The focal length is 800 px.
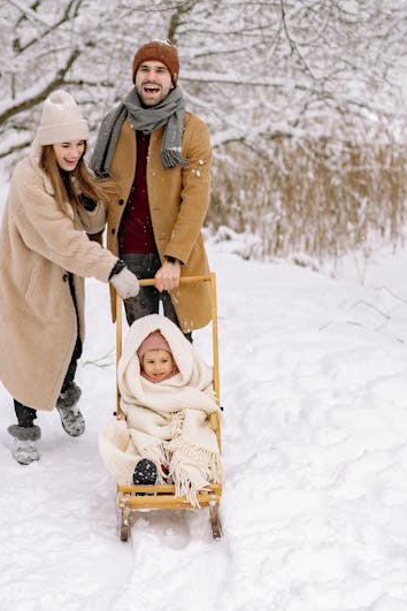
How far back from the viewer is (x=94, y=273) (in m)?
3.92

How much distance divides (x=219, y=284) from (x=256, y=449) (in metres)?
3.33

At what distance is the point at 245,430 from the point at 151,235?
1292 millimetres

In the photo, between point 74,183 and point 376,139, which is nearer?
point 74,183

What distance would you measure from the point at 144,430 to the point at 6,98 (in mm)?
13872

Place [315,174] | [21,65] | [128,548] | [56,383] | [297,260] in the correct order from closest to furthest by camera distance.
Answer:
[128,548] < [56,383] < [297,260] < [315,174] < [21,65]

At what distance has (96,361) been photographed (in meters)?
6.08

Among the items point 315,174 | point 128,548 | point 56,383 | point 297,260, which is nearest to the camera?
point 128,548

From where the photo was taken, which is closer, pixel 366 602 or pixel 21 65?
pixel 366 602

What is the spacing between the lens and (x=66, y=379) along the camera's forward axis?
4.61 m

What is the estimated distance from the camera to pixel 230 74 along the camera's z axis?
477 inches

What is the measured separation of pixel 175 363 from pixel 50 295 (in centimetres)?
77

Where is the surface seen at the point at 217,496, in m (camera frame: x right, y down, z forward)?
(0.06, 0.86, 3.57)

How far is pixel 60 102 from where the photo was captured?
4.04m

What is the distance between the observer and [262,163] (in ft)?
41.0

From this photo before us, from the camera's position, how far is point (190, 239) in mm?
4228

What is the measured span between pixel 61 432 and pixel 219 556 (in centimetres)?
180

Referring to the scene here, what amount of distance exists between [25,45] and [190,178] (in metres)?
11.1

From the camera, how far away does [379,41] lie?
10.3m

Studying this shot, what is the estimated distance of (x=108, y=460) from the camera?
3.75 m

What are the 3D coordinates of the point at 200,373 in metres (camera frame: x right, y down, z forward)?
(-0.02, 0.35, 4.10)

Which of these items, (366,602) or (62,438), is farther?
(62,438)

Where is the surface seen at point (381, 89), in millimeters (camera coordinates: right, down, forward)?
(2543, -3070, 12055)
